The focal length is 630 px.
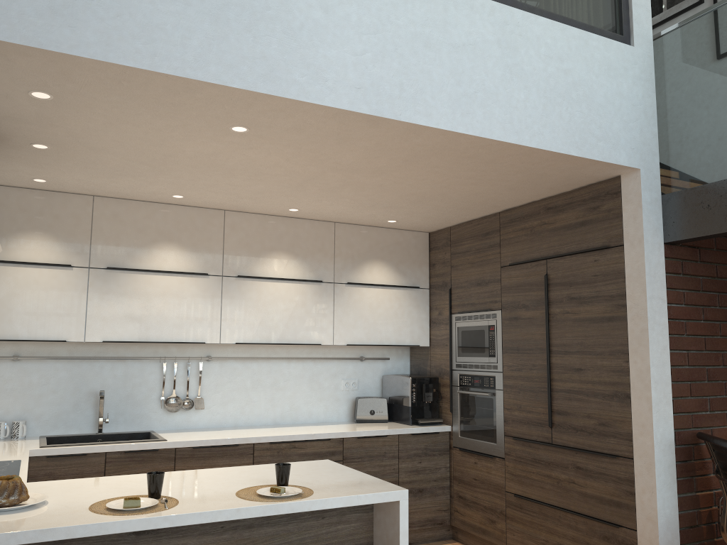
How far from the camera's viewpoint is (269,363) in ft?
15.8

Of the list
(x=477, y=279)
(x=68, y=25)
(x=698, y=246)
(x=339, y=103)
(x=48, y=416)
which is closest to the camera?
(x=68, y=25)

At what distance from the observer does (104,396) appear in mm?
4272

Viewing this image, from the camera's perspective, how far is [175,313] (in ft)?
13.9

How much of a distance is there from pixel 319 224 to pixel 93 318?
1.72 m

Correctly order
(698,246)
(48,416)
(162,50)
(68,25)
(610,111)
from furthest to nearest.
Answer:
1. (48,416)
2. (698,246)
3. (610,111)
4. (162,50)
5. (68,25)

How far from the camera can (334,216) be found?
468cm

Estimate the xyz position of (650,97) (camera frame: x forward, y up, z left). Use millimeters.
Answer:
(3521, 979, -1606)

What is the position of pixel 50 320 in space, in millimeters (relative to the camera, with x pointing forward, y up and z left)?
(3889, -296, 1932)

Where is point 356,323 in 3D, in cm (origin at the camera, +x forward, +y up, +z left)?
(485, -39, 6)

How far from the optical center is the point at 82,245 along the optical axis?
4015 millimetres

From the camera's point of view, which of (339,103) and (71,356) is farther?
(71,356)

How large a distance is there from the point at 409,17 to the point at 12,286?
111 inches

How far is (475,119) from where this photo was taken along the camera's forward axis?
293cm

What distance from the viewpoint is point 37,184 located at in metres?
3.84

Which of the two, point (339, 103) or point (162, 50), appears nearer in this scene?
point (162, 50)

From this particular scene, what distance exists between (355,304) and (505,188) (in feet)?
5.19

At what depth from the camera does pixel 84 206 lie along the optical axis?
4.05m

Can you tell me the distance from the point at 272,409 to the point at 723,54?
3.69 m

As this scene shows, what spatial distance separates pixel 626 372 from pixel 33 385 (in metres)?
3.63

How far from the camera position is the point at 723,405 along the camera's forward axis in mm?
3521

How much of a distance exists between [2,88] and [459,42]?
1942 mm

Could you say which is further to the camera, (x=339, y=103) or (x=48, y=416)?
(x=48, y=416)
